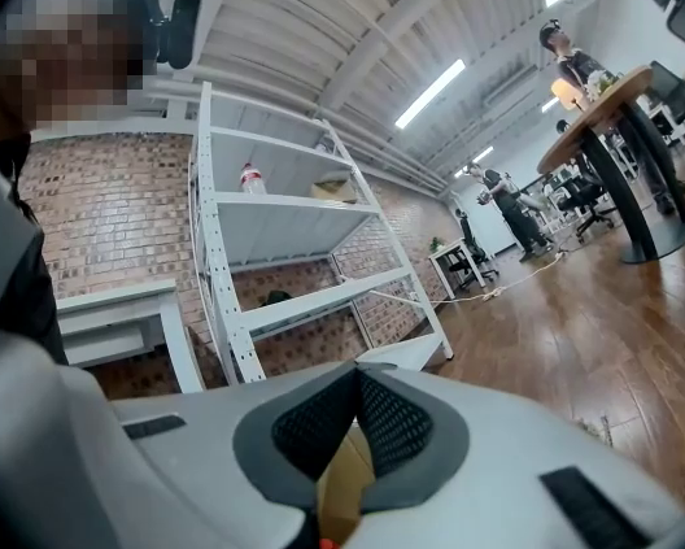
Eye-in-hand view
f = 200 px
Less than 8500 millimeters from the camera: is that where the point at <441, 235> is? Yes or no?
Yes.
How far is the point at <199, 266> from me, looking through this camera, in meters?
0.909 meters.
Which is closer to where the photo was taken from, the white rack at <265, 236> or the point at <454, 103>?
The white rack at <265, 236>.
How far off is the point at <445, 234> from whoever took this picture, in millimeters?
3957 millimeters.
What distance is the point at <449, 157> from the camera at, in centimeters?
378.9 centimeters.
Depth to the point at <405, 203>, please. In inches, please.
130.7 inches.
